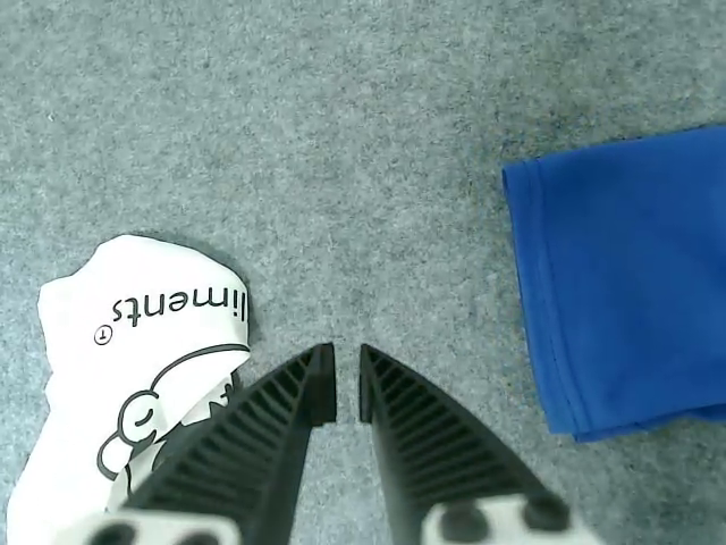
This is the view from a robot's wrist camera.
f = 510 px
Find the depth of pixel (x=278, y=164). 12.5 inches
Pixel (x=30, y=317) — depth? 13.6 inches
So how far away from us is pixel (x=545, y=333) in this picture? 10.7 inches
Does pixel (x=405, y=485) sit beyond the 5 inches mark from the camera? no
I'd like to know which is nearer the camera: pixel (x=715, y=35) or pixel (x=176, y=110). pixel (x=715, y=35)
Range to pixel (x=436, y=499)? 3.2 inches
